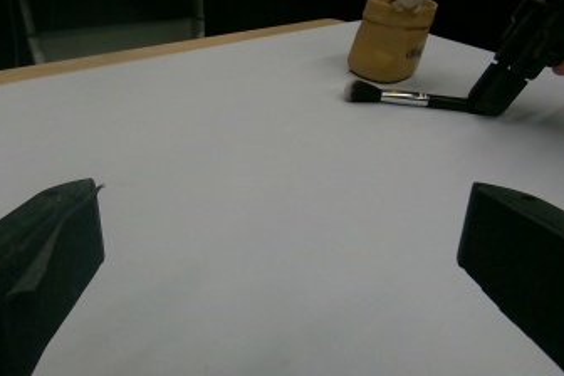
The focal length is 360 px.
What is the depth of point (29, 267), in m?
0.061
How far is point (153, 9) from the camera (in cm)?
168.1
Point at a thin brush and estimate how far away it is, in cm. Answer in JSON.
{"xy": [363, 93], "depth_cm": 34.6}
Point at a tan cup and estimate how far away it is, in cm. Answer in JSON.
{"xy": [393, 32], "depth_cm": 36.4}
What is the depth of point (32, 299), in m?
0.062
